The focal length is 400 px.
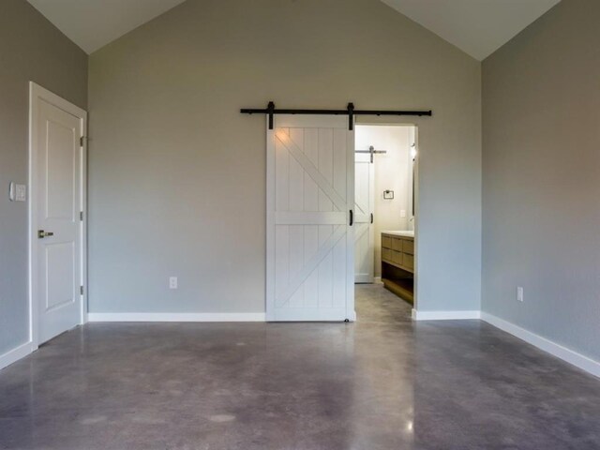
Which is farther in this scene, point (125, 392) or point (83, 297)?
point (83, 297)

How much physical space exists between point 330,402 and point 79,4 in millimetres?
3646

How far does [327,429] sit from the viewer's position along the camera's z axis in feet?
6.57

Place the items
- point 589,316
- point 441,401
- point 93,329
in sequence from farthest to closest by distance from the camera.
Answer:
point 93,329 → point 589,316 → point 441,401

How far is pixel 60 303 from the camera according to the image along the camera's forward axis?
364 centimetres

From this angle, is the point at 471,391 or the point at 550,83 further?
the point at 550,83

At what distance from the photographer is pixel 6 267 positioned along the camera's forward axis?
2869 mm

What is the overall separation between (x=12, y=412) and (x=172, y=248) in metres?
2.10

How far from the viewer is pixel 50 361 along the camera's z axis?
2951 millimetres

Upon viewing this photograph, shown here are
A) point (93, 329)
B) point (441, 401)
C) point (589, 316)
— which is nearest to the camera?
point (441, 401)

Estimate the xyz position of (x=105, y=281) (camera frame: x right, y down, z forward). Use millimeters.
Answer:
(-1987, 579, 4082)

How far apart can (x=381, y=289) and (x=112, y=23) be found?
15.7ft

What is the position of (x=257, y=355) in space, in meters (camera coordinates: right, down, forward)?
(-0.33, 1.02, 3.11)

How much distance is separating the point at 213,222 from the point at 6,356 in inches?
78.2

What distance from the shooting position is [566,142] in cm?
301

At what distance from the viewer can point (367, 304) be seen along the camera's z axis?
5.01m

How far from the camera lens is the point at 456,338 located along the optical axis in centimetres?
356

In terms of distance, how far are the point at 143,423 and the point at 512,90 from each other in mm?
3951

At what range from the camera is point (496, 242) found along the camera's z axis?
394 cm

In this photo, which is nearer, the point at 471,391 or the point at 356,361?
the point at 471,391

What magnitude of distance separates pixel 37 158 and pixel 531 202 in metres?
4.12

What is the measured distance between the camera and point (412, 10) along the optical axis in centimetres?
401

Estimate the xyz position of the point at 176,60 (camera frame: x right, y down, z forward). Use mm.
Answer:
(-1256, -1676, 4070)
